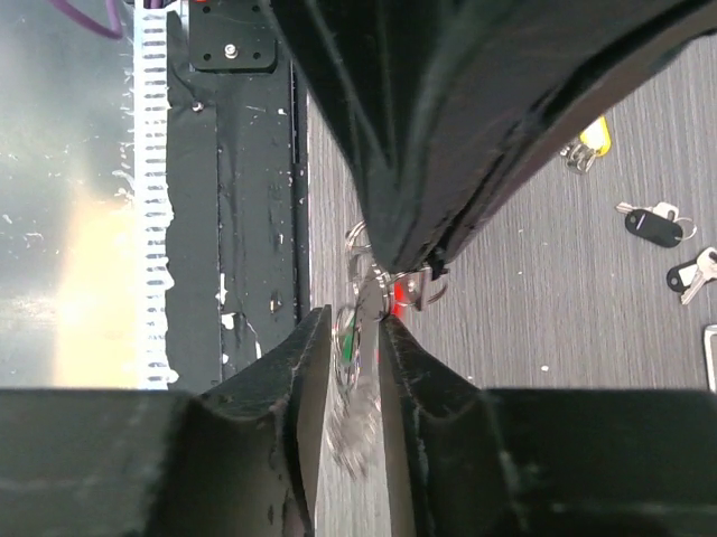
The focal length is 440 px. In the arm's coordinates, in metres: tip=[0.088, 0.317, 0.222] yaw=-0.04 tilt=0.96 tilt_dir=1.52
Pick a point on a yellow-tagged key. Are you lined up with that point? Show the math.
Yellow-tagged key: pixel (596, 137)
Going straight down, the gripper lands at: (351, 313)
Error right in the image: about 0.202 m
Error up in the image: about 0.146 m
Image right, in the arm's axes = (cos(yaw), sin(yaw)) = (cos(-0.04), sin(-0.04)) = (0.999, -0.040)
Image up, in the arm's axes = (-sin(yaw), cos(yaw)) = (0.040, 0.999)
Move = error right * image right + error up * image up = 0.202 * (0.999, -0.040) + 0.146 * (0.040, 0.999) = (0.208, 0.138) m
New position = tip + move = (0.088, 0.317) + (0.208, 0.138) = (0.296, 0.455) m
Length of the move = sqrt(0.208^2 + 0.138^2) = 0.250 m
Lined up (within 0.02 m)? 0.250 >= 0.02, so no
